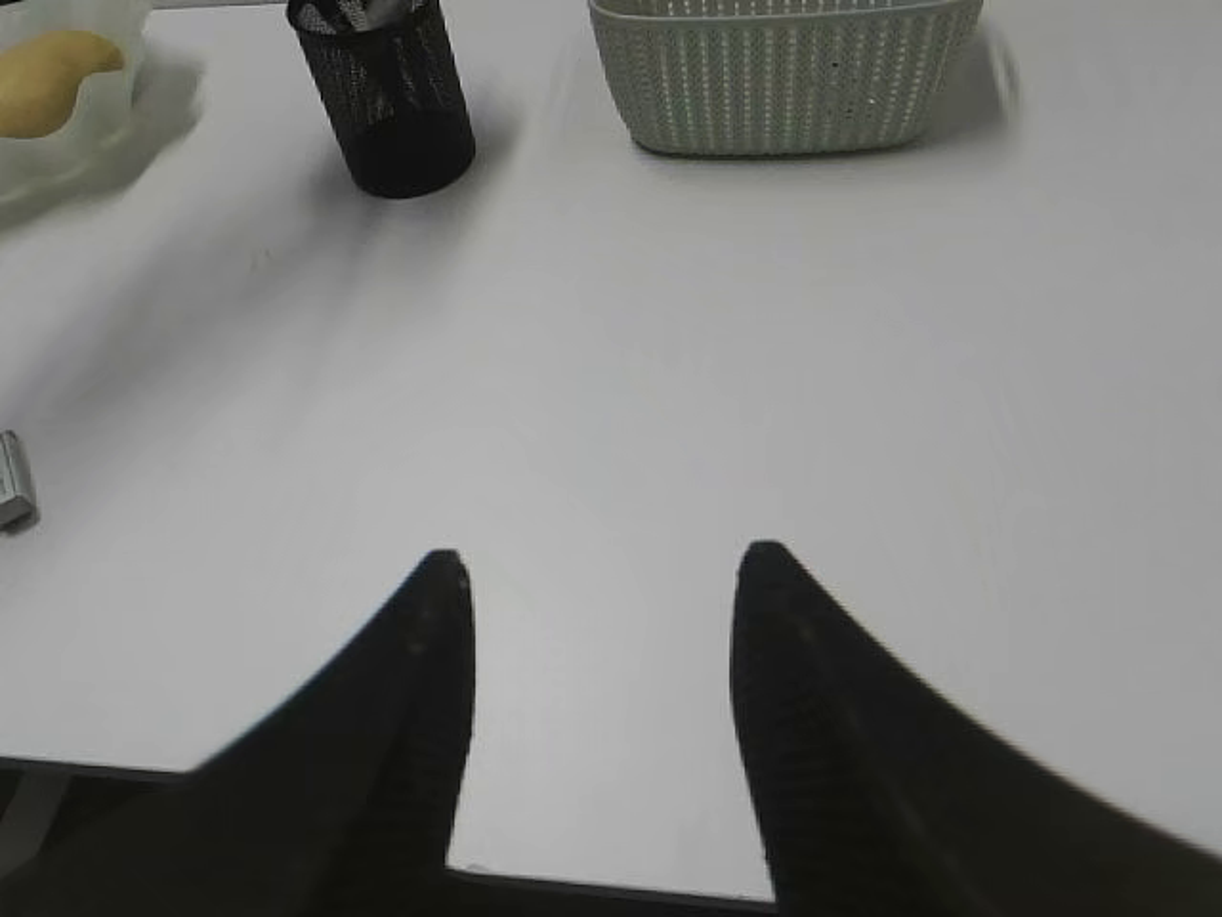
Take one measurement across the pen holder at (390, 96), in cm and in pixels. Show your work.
Actual size ≈ 7.0 cm
Edge pixels: (324, 106), (455, 72)
Apparent size = √((455 - 324)² + (106 - 72)²) = 135 px
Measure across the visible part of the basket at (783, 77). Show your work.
Actual size ≈ 16.7 cm
Edge pixels: (606, 79), (944, 79)
Apparent size = 944 - 606 = 338 px
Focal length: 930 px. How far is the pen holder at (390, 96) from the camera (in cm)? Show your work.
Depth = focal length · actual size / apparent size = 930 · 7.0 / 135 = 48.2 cm
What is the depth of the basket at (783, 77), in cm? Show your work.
Depth = focal length · actual size / apparent size = 930 · 16.7 / 338 = 45.9 cm
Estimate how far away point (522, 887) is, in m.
0.309
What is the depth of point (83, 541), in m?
0.409
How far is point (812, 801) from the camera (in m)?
0.086
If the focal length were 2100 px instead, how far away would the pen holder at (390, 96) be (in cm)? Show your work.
Depth = focal length · actual size / apparent size = 2100 · 7.0 / 135 = 108.9 cm
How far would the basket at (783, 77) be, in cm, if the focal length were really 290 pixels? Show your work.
Depth = focal length · actual size / apparent size = 290 · 16.7 / 338 = 14.3 cm
